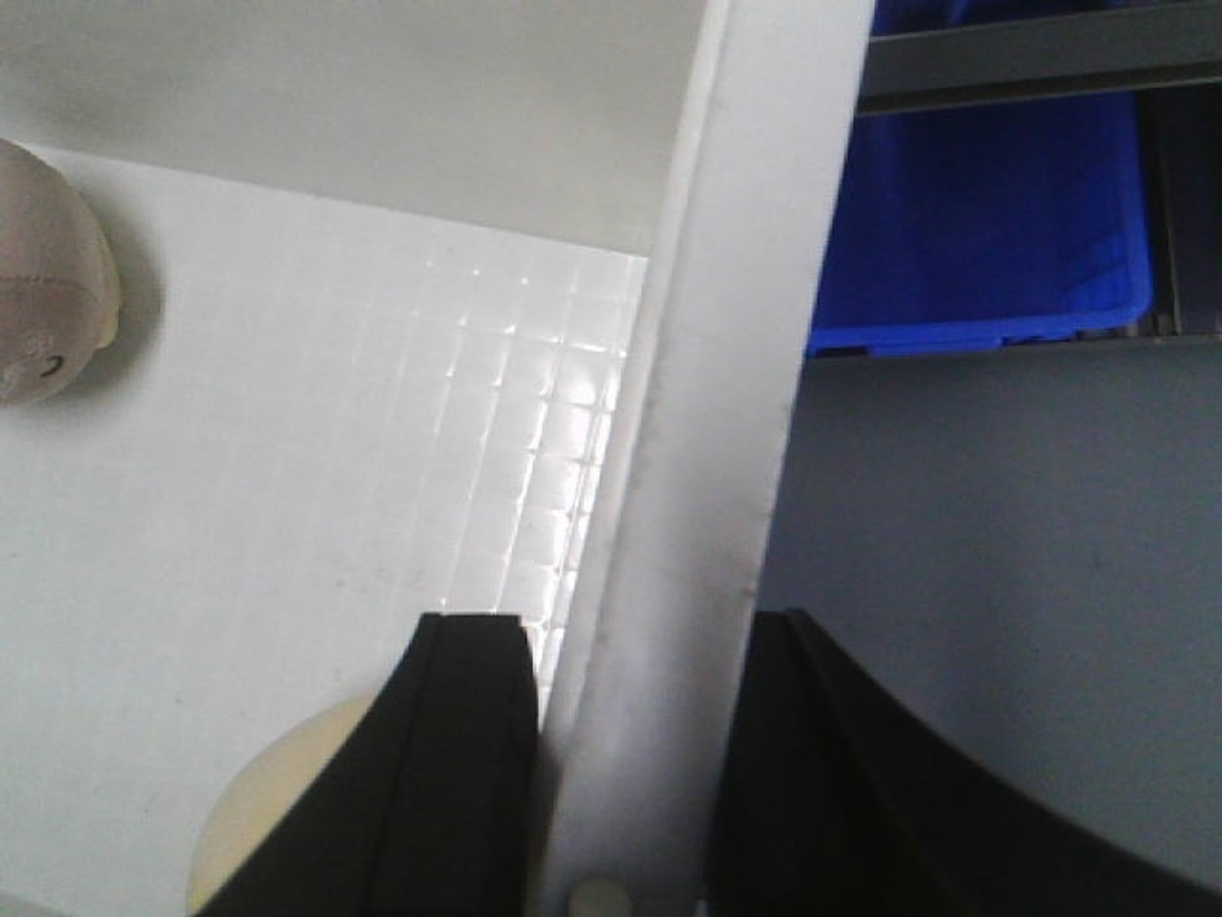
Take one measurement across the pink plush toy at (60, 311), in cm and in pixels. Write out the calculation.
True span ≈ 7.1 cm
Edges: (60, 174), (60, 388)
Apparent span = 388 - 174 = 214 px
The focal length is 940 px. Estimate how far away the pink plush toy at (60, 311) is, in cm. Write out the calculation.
Depth = focal length · true span / apparent span = 940 · 7.1 / 214 = 31.2 cm
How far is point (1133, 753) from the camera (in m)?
0.931
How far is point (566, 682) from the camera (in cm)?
8.9
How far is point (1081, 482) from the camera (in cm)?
118.0
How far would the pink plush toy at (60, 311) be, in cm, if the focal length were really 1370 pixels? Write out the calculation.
Depth = focal length · true span / apparent span = 1370 · 7.1 / 214 = 45.5 cm
